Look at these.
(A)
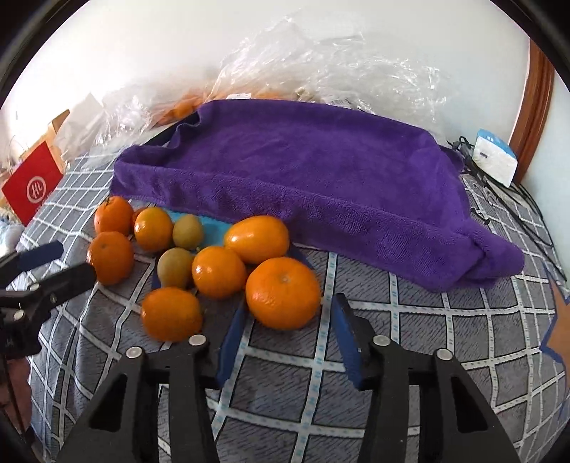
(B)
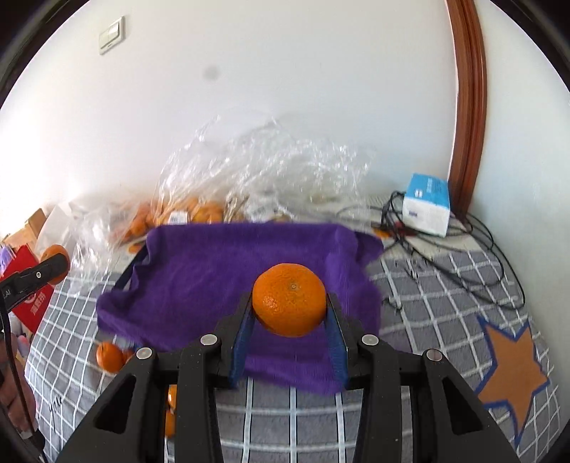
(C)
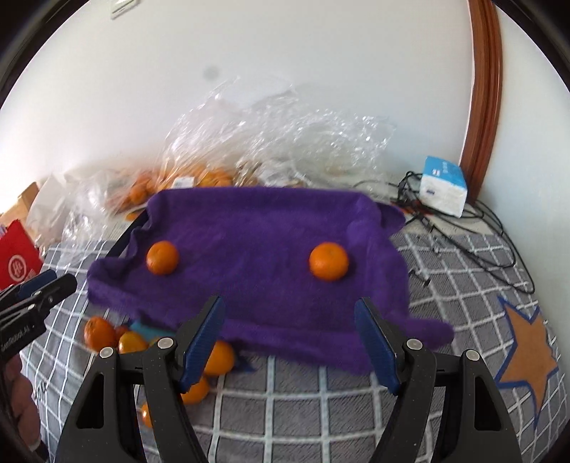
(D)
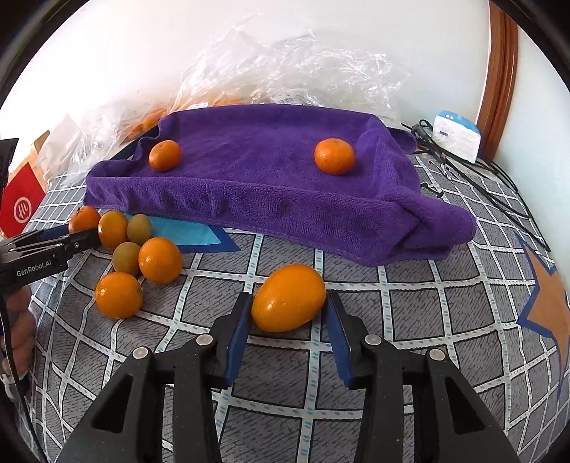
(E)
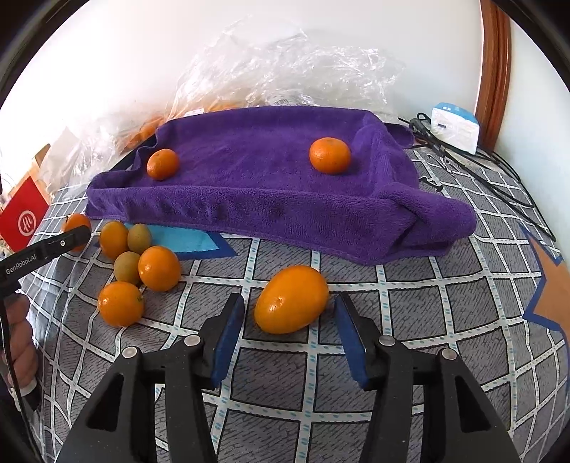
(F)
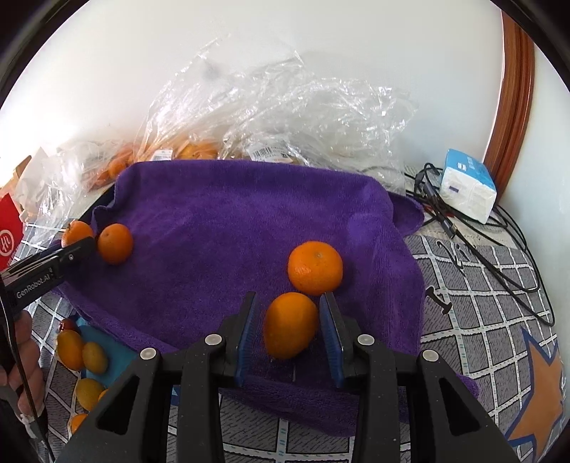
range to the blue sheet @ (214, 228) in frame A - 16.2 centimetres
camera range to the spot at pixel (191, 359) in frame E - 6.4 centimetres
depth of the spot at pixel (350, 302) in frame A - 12.5 centimetres
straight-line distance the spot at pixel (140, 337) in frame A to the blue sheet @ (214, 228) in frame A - 9.8 centimetres
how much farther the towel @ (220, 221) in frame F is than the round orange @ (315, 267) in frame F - 6.8 centimetres
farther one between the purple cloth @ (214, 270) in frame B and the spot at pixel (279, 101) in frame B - the spot at pixel (279, 101) in frame B
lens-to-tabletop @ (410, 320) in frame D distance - 11.1 centimetres
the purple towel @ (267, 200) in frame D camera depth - 13.9 centimetres
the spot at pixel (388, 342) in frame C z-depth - 6.6 centimetres
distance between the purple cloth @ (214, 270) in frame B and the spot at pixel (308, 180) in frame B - 22.5 centimetres
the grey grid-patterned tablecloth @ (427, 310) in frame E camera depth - 10.9 centimetres
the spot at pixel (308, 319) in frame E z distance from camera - 10.3 centimetres
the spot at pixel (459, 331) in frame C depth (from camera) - 16.0 centimetres
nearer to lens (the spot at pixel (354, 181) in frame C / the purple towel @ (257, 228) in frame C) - the purple towel @ (257, 228) in frame C
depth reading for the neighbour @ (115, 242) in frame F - 15.7 centimetres
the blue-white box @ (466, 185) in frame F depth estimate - 22.2 centimetres
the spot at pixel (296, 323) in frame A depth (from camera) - 10.4 centimetres
